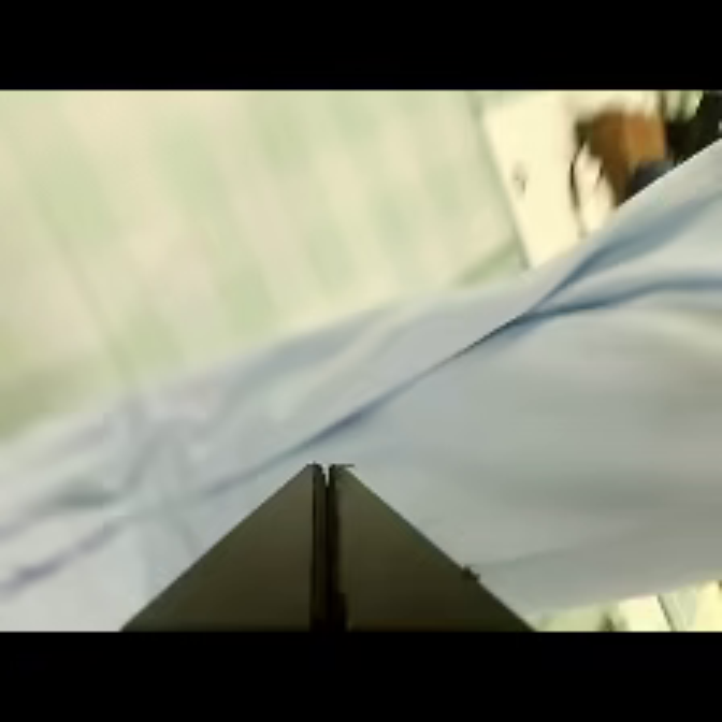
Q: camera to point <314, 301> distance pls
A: 0.471 m.
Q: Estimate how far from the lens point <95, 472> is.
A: 0.356 m.
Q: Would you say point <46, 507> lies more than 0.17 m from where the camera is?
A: Yep.
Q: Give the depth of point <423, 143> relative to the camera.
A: 0.569 m.
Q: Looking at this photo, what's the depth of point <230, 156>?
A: 0.429 m.
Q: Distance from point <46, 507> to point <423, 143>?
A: 0.377 m.
